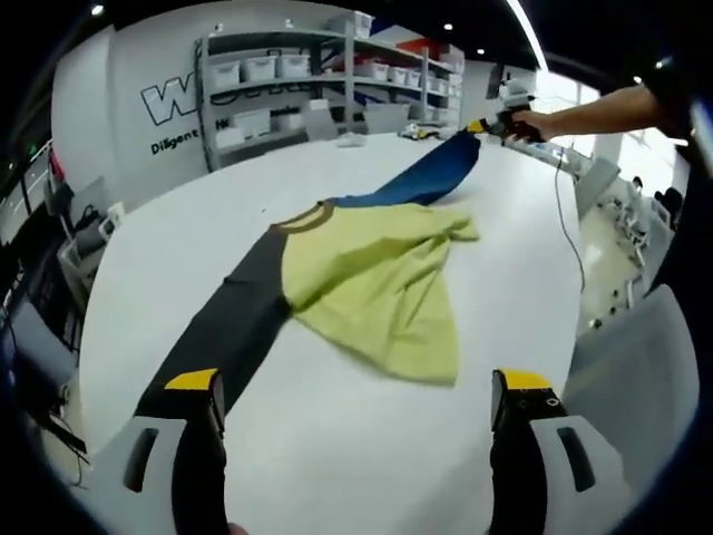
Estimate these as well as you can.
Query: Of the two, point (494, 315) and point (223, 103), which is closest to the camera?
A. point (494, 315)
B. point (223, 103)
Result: A
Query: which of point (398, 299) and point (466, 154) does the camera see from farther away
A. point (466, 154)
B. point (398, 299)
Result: A
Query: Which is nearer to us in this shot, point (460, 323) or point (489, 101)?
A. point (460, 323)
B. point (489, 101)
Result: A
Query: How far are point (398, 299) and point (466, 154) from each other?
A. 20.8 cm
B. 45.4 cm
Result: B
